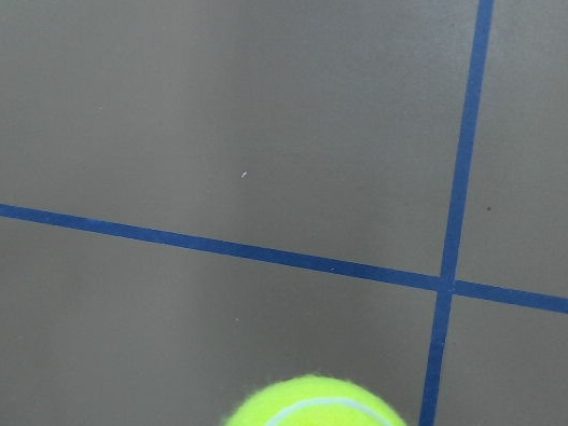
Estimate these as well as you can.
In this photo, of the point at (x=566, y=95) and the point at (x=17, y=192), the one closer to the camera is the point at (x=566, y=95).
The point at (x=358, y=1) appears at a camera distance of 364 mm.
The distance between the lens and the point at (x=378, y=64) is 360 mm.
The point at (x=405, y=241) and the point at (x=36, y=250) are 289 mm apart.
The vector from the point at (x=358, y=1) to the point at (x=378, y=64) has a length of 50 mm.
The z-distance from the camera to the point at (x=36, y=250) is 398 mm.
